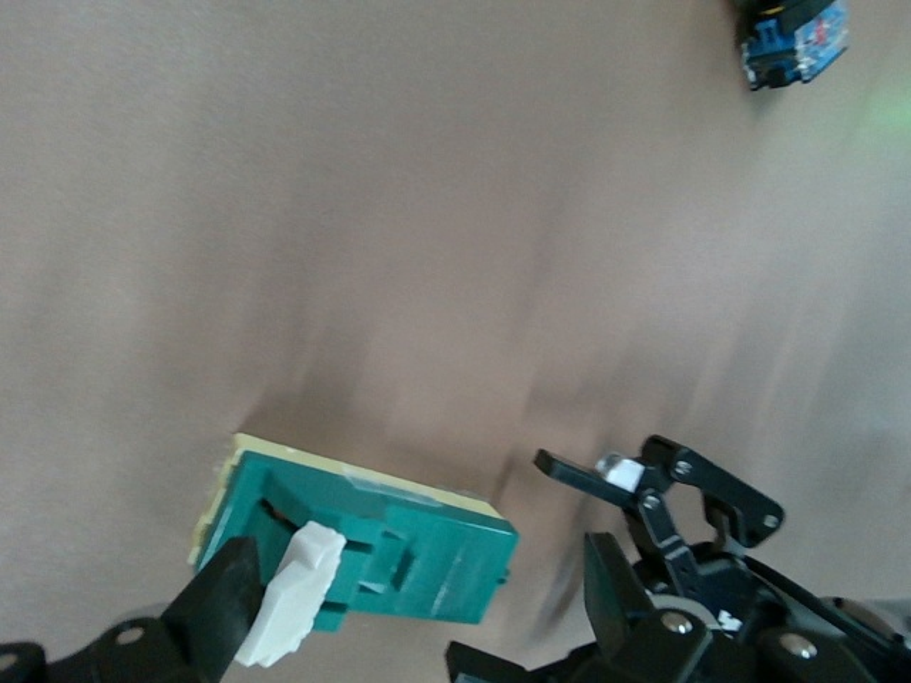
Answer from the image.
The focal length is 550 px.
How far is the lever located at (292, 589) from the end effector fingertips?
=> 4.0 cm
